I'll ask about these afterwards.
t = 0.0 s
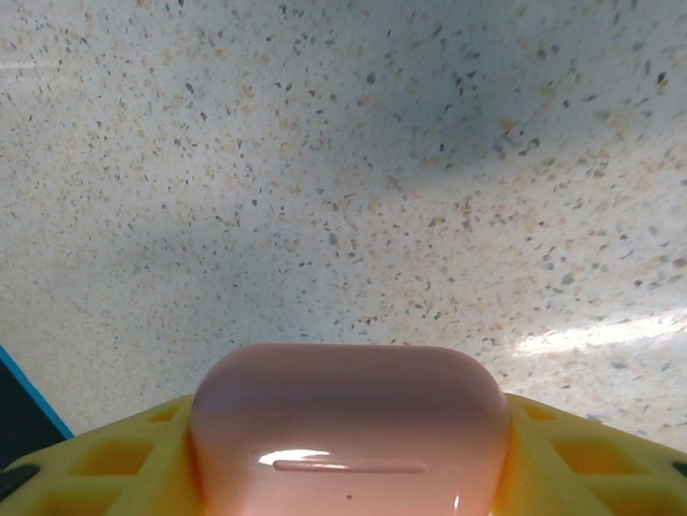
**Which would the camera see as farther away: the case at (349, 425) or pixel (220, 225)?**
pixel (220, 225)

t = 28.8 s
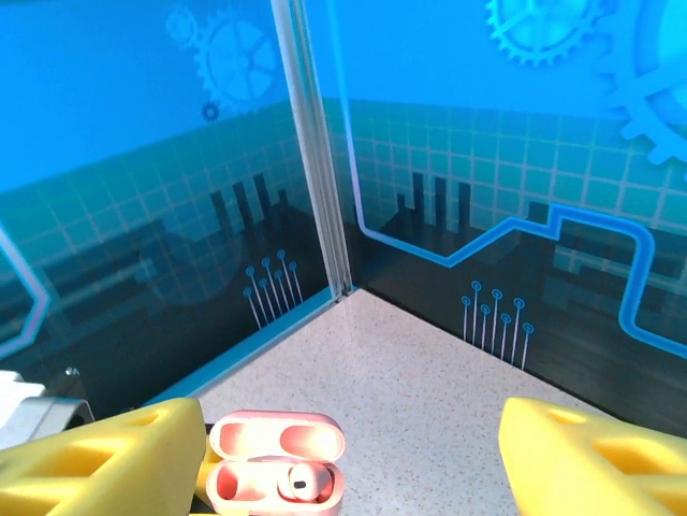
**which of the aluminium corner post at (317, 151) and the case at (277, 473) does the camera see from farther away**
the aluminium corner post

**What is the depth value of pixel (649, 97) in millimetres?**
401 millimetres

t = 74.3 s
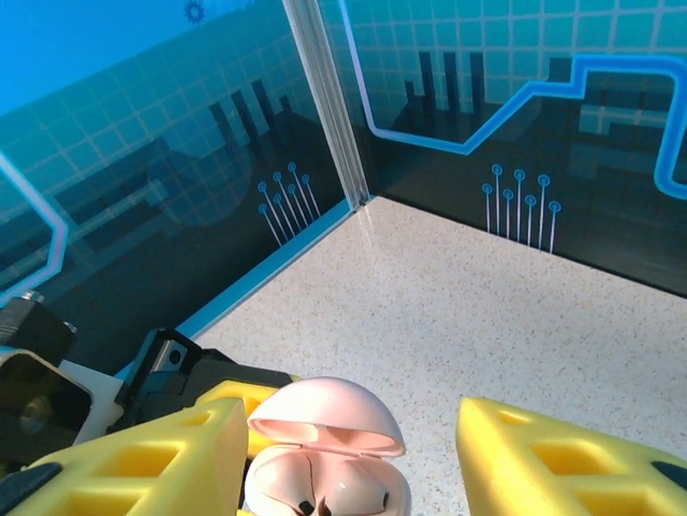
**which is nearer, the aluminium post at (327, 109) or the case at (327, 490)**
the case

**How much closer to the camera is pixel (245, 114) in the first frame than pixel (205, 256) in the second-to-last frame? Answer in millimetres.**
577 millimetres

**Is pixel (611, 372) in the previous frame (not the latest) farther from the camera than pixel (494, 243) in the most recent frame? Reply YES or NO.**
NO

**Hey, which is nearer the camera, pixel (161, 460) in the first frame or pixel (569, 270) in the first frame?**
pixel (161, 460) in the first frame

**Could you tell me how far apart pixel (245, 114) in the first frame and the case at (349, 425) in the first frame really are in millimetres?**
131 millimetres

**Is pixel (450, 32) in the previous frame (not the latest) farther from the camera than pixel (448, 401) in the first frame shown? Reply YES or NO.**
YES

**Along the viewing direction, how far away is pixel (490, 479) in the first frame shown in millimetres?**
73 millimetres

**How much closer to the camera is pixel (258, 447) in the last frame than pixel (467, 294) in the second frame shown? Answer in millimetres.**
560 millimetres

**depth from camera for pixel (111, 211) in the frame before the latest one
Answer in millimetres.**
614 millimetres

